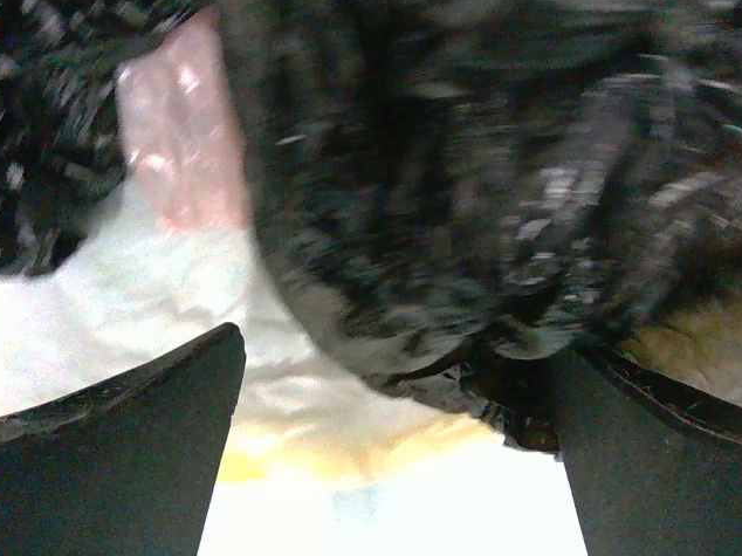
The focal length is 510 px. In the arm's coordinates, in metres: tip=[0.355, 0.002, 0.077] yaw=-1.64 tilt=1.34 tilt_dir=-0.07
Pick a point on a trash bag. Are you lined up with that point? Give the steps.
Trash bag: pixel (6, 151)
Where the gripper would land if lowered vertically: (386, 332)
Offset right in the picture ~ -0.152 m
Offset up in the picture ~ 0.082 m
Picture right, in the arm's axes = (cos(yaw), sin(yaw)) = (cos(-1.64), sin(-1.64)) = (-0.069, -0.998)
Picture up, in the arm's axes = (-sin(yaw), cos(yaw)) = (0.998, -0.069)
Move = offset right * picture right + offset up * picture up = -0.152 * (-0.069, -0.998) + 0.082 * (0.998, -0.069) = (0.092, 0.146) m
New position = tip + move = (0.355, 0.002) + (0.092, 0.146) = (0.447, 0.148) m
Length of the move = sqrt(0.092**2 + 0.146**2) = 0.173 m
Lined up (within 0.02 m)? 0.173 >= 0.02, so no
